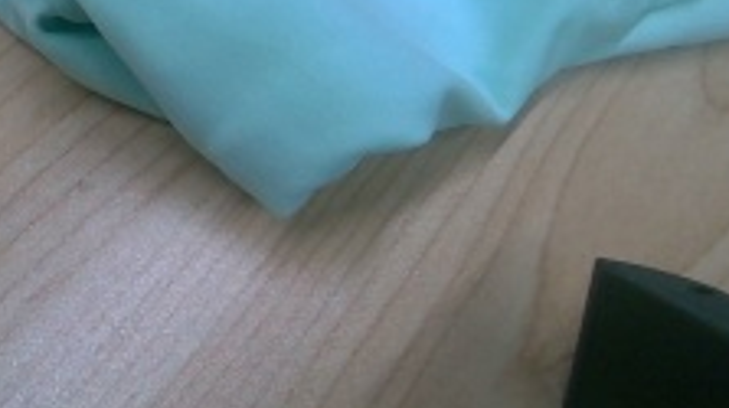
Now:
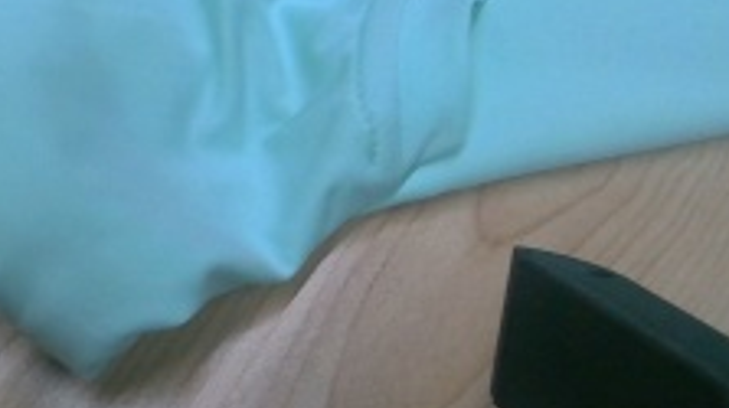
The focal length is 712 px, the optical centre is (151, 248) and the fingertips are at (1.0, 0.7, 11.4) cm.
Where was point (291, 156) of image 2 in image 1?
out of view
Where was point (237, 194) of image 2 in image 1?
[442, 27]
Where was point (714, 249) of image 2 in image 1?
out of view
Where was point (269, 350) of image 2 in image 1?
[473, 204]
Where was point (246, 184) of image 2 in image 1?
[451, 18]
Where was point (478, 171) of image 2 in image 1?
[712, 25]
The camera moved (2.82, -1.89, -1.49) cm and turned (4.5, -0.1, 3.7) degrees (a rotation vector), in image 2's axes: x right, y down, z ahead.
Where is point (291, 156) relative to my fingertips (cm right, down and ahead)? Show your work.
Same point in image 1: out of view, so can't triangulate
Depth by eye ≈ 13.2 cm
Right of the camera = (x - centre x) · depth / focal length = (291 - 151) · 13.2 / 712 = 2.6 cm
Down from the camera = (y - centre y) · depth / focal length = (156 - 248) · 13.2 / 712 = -1.7 cm
From the fingertips = (right, down, depth) - fingertips = (2.6, -1.7, 13.2) - (1.0, 0.7, 11.4) = (1.6, -2.4, 1.8) cm
Between the fingers? no
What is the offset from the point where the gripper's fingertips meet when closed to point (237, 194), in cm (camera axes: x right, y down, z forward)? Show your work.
Same point in image 1: (442, 27)
Lens distortion: small
Without the rotation = (442, 27) rotated by (-4.5, 0.1, -3.7) degrees = (424, 69)
Disparity in x = 424 - 237 = 187 px
Pixels from centre = 424 - 151 = 273 px
Depth = (focal length · move right - pixels from centre · move ahead) / disparity = (712 · 2.82 - 273 · (-1.49)) / 187 = (2007.84 - (-406.77)) / 187 = 2414.61 / 187 = 12.9 cm
Right of the camera = (x - centre x) · depth / focal length = (237 - 151) · 12.9 / 712 = 1.6 cm
Down from the camera = (y - centre y) · depth / focal length = (194 - 248) · 12.9 / 712 = -1.0 cm
From the fingertips = (right, down, depth) - fingertips = (1.6, -1.0, 12.9) - (1.0, 0.7, 11.4) = (0.6, -1.7, 1.5) cm
Between the fingers? no
